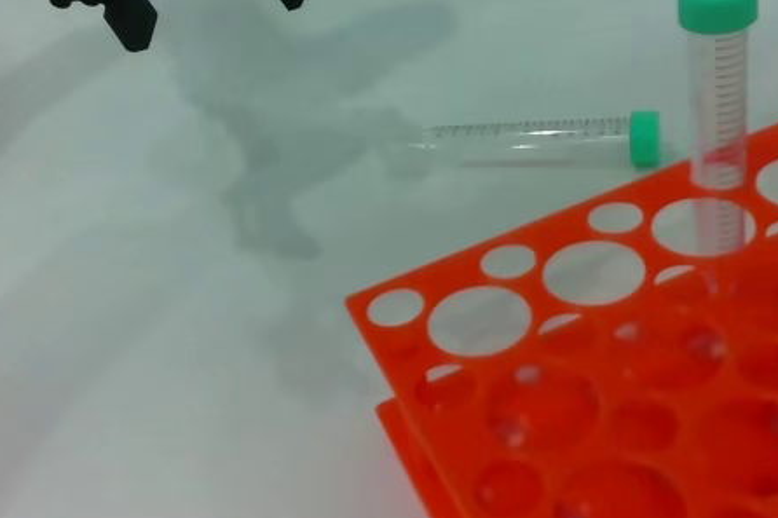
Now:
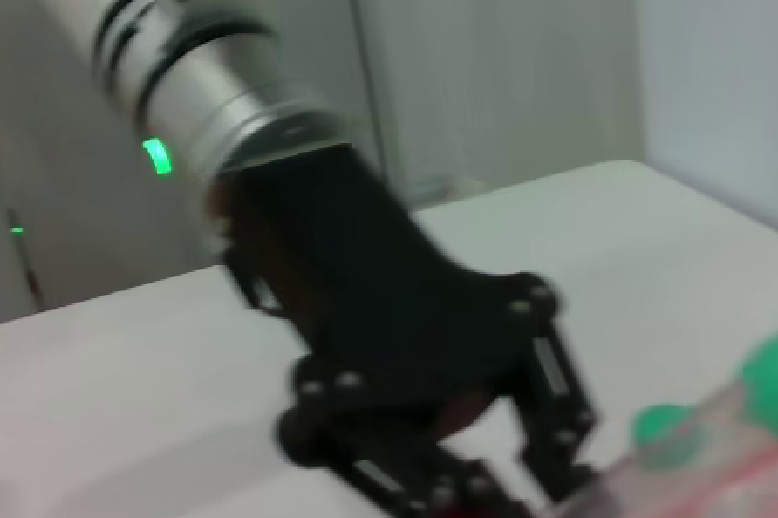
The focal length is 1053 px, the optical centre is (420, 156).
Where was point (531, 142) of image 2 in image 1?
out of view
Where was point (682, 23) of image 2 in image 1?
out of view
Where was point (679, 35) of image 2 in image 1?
out of view
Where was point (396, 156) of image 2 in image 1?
out of view
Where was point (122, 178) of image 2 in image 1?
out of view
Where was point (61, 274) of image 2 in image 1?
out of view
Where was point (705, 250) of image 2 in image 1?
out of view
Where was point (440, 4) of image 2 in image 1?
out of view
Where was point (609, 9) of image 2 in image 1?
out of view
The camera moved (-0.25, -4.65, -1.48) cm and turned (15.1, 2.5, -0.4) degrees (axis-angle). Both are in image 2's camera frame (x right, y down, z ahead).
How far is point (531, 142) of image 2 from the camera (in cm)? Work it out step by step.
Same point in image 1: out of view, so can't triangulate
Estimated depth: about 142.6 cm
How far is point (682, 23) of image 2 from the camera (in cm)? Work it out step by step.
Same point in image 1: out of view, so can't triangulate
Estimated depth: about 76.4 cm
